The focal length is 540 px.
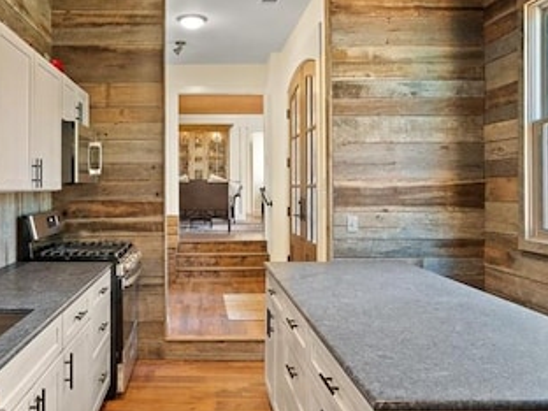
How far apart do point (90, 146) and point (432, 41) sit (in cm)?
252

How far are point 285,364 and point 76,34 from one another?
2.73m

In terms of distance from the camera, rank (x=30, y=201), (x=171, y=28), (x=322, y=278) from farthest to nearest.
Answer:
(x=171, y=28) > (x=30, y=201) > (x=322, y=278)

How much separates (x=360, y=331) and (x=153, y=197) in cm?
242

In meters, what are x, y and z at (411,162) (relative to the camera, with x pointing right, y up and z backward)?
(0.95, 0.31, -3.93)

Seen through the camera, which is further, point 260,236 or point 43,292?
point 260,236

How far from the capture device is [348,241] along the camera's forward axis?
3.90 meters

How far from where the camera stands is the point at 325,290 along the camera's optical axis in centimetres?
247

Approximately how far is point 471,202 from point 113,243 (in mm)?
2537

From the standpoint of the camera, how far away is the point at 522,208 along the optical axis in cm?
355

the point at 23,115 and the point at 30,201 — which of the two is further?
the point at 30,201

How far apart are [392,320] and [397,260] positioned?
164cm

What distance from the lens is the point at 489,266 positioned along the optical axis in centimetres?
395

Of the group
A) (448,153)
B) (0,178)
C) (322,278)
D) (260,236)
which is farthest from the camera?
(260,236)

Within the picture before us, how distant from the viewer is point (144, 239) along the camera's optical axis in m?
3.90

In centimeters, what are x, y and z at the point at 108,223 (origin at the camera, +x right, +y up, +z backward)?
(-123, -13, -386)

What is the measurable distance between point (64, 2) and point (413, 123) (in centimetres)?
266

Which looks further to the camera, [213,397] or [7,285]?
[213,397]

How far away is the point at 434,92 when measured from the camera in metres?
3.92

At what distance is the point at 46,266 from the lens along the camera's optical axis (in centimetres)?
294

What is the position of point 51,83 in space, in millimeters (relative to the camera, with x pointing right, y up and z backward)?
(-1230, 673, -2833)

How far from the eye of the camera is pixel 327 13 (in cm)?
383

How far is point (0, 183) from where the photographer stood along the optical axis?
2.18 meters
